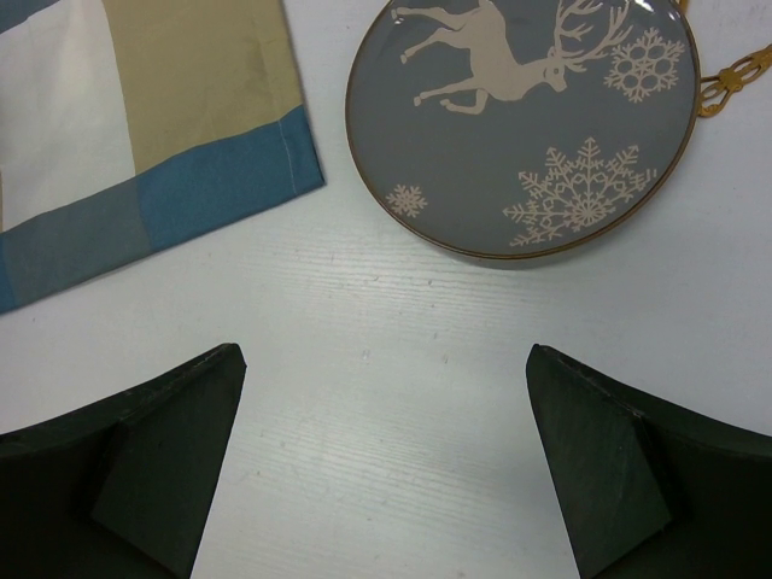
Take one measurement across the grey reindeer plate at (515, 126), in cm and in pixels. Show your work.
True size: about 20.5 cm
Edges: (348, 129), (691, 129)
Size in pixels = 691 - 348 = 343 px
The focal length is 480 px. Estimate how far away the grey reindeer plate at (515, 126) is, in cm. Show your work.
Depth = focal length * true size / size in pixels = 480 * 20.5 / 343 = 28.7 cm
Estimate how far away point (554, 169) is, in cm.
29.3
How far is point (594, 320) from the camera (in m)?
0.285
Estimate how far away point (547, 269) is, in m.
0.295
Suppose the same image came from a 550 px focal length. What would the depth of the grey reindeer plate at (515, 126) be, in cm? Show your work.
Depth = focal length * true size / size in pixels = 550 * 20.5 / 343 = 32.9 cm
